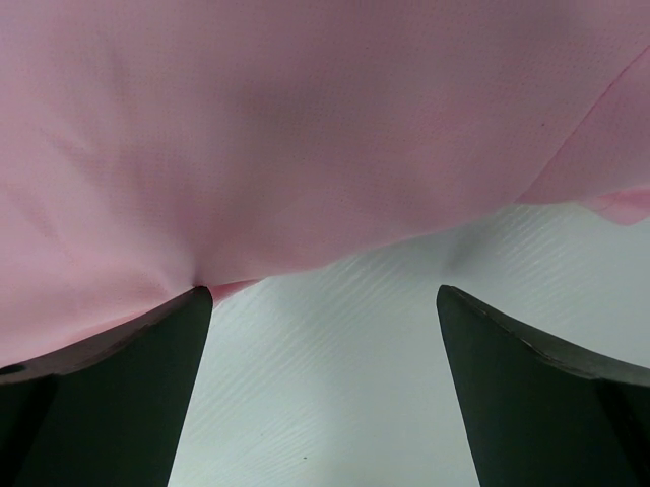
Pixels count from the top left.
I want to know the distance between the gripper fingertips and the pink cloth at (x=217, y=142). Measure in cm.

6.6

